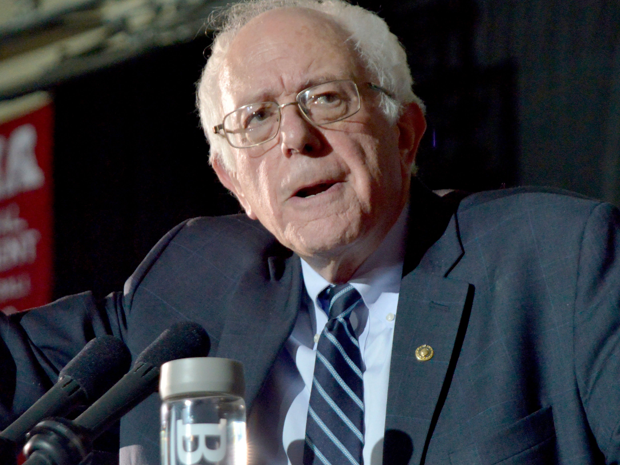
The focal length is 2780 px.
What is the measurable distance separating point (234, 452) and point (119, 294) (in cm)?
189

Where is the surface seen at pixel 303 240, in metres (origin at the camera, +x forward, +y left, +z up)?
(3.44, 0.01, -0.01)

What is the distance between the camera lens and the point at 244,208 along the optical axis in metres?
3.92

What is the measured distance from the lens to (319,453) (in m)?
3.07

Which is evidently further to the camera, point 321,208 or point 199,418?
point 321,208

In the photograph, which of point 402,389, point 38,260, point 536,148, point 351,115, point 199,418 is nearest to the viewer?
point 199,418

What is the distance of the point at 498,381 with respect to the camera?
3.03 metres

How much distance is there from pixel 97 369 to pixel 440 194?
1296 mm

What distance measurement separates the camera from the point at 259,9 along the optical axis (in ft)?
13.0

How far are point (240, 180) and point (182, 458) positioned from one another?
177 cm

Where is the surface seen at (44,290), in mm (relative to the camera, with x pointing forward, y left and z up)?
(12874, 1231, -269)

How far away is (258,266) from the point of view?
12.0 feet

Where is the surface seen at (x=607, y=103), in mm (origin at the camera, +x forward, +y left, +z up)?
(9589, -1029, 446)

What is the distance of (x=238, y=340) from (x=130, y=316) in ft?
1.17

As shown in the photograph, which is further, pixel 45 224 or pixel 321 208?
pixel 45 224

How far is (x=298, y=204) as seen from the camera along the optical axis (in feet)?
11.4

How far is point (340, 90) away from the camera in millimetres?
3619

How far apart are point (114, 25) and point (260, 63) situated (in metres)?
9.87

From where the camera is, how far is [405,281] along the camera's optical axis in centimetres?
326

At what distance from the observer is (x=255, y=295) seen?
139 inches

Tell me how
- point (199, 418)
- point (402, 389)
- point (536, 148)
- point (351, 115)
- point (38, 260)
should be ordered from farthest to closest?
point (38, 260)
point (536, 148)
point (351, 115)
point (402, 389)
point (199, 418)

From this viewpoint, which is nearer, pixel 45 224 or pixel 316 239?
pixel 316 239

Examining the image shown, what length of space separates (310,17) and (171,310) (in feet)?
1.44
